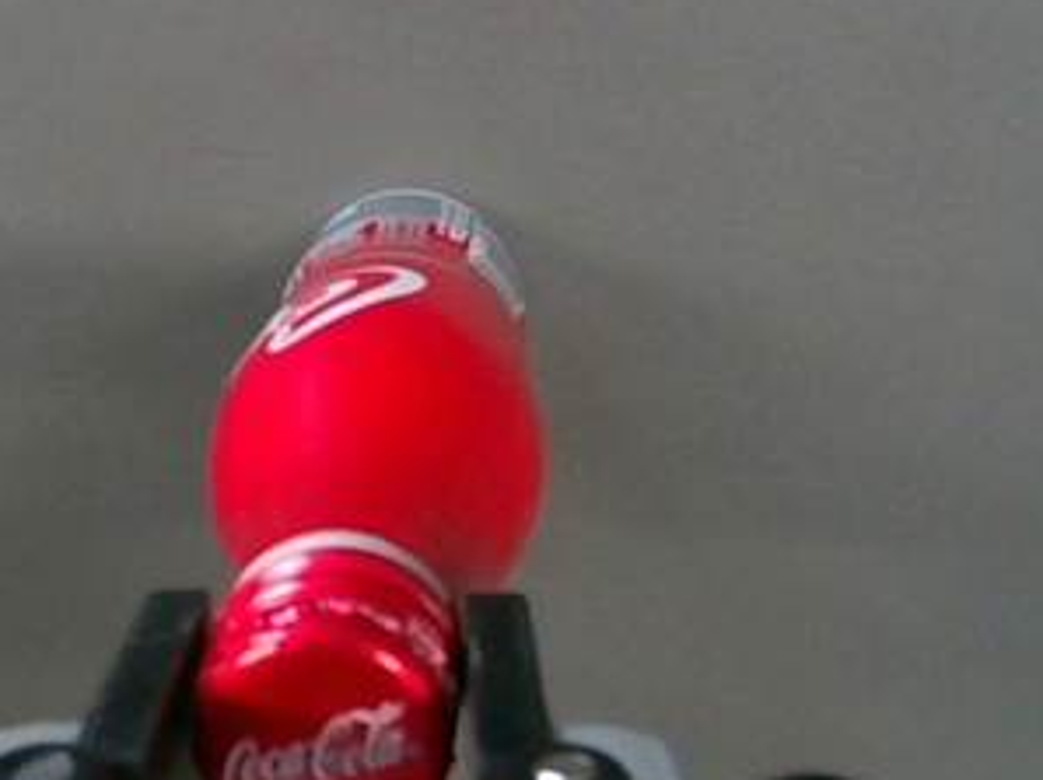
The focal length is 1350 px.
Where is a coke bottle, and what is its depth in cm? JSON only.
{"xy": [379, 421], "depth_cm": 17.6}
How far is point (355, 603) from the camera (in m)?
0.134
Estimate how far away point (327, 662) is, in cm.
13.0
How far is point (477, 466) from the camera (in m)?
0.179
